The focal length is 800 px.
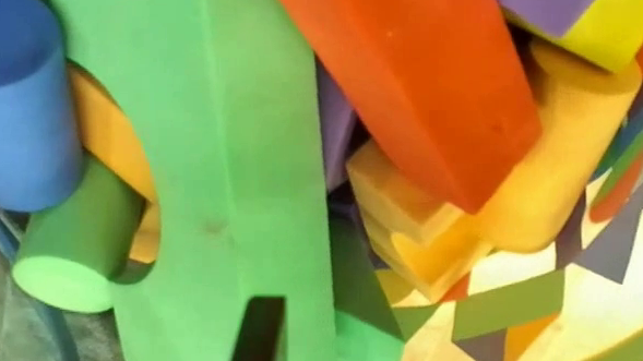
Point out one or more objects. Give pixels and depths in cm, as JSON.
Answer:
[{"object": "orange block", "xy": [380, 23], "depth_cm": 20.3}, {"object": "green arched block", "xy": [238, 165], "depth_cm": 23.7}, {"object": "blue cylinder", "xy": [4, 116], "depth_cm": 25.2}, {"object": "yellow cylinder", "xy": [556, 154], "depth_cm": 27.8}]

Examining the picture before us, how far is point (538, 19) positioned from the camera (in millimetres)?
218

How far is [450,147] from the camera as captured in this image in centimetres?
23.6

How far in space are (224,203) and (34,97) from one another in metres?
0.067

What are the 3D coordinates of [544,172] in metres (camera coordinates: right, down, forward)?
(0.080, -0.003, 0.284)

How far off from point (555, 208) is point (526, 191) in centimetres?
1.7

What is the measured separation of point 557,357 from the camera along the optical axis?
0.888 ft

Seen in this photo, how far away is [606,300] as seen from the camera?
10.72 inches

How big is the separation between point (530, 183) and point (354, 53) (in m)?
0.107

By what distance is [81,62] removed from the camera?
25.7 cm

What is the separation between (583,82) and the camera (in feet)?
0.857

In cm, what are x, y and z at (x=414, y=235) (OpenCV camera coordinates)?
(3.4, 2.0, 29.2)

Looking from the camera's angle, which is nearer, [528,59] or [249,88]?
[249,88]

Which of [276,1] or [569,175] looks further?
[569,175]

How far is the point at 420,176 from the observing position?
26.5cm

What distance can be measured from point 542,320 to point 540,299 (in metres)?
0.013

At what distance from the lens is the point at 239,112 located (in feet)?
0.762
